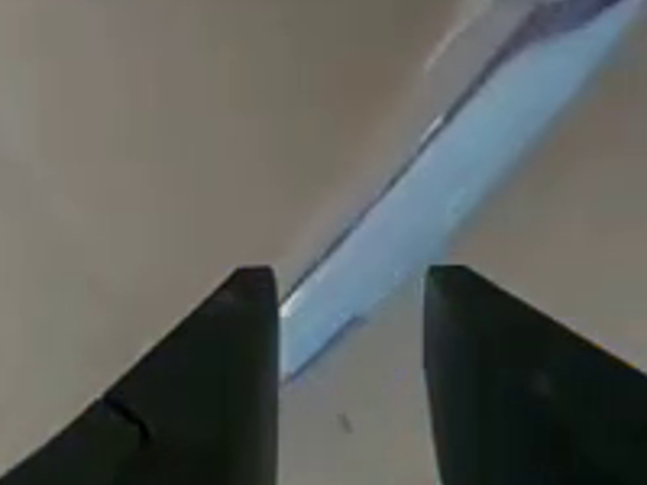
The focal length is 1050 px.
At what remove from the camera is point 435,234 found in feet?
0.40

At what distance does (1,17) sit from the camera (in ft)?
0.39

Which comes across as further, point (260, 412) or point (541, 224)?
point (541, 224)

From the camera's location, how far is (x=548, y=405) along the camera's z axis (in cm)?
7.5

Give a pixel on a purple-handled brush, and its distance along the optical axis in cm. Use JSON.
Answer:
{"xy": [499, 92], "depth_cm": 11.4}

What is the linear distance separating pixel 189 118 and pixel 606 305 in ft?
0.18

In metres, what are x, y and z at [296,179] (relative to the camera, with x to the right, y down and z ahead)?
(-0.003, -0.008, 0.123)

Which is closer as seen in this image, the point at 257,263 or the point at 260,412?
the point at 260,412

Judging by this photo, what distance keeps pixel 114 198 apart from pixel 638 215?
0.202ft

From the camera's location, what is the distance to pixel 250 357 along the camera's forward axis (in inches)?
3.24

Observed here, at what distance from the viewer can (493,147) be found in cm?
11.7

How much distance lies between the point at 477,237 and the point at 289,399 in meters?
0.03

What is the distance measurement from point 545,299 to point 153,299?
48mm

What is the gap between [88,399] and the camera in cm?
14.3

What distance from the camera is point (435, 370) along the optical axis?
0.334ft

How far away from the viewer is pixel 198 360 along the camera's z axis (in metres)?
0.08

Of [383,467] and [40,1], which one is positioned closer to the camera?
[40,1]

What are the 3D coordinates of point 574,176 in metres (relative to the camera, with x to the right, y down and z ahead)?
(0.028, -0.008, 0.119)
